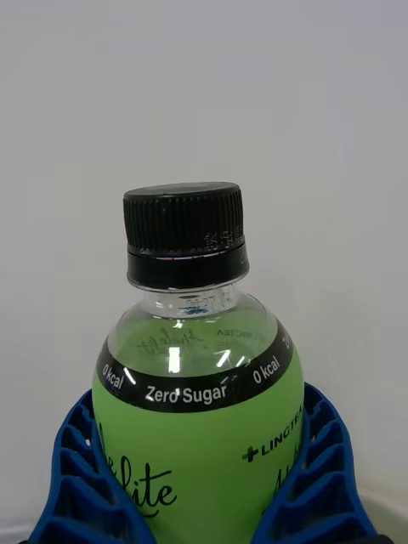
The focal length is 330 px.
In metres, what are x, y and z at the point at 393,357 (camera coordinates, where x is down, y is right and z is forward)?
(0.053, 0.119, 0.208)

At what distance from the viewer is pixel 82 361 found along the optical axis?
249mm

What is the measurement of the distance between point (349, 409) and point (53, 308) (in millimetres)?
218

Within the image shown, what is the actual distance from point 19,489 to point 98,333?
166 mm

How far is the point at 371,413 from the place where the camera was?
0.214 metres

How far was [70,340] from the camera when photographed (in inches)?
9.74

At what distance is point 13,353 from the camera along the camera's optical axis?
25.9 centimetres

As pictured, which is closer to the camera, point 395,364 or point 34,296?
point 395,364

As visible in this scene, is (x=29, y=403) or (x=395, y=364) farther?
(x=29, y=403)

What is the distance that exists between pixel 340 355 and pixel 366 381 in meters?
0.023

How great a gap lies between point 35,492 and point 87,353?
14.2 centimetres

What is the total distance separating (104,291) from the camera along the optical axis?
23.9 centimetres

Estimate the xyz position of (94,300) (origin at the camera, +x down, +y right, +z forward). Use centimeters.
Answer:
(2.0, -7.8, 24.0)

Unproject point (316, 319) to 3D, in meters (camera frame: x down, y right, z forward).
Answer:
(0.030, 0.073, 0.213)

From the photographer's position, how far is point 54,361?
252mm

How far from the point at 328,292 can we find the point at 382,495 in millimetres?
142

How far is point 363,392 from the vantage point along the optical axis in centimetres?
21.3

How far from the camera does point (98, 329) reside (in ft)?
0.798

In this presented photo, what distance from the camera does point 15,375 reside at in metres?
0.262

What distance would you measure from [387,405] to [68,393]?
0.226 meters
